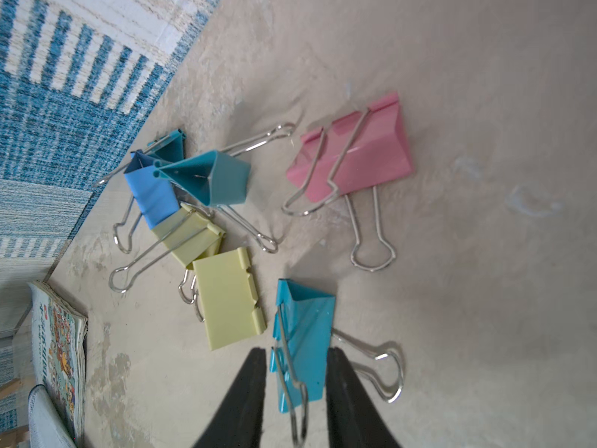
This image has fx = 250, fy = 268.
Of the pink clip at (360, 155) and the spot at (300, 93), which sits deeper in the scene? The spot at (300, 93).
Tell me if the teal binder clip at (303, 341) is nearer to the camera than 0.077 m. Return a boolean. False
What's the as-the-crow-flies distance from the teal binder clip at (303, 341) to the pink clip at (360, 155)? Approx. 0.087 m.
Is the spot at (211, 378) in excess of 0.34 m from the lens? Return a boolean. False
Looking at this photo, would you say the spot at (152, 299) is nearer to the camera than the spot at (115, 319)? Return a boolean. True
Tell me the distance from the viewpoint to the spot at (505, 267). Approx. 0.095 m.
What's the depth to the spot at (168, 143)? Approx. 0.198 m.
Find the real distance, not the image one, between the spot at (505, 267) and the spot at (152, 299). Approx. 0.269 m.
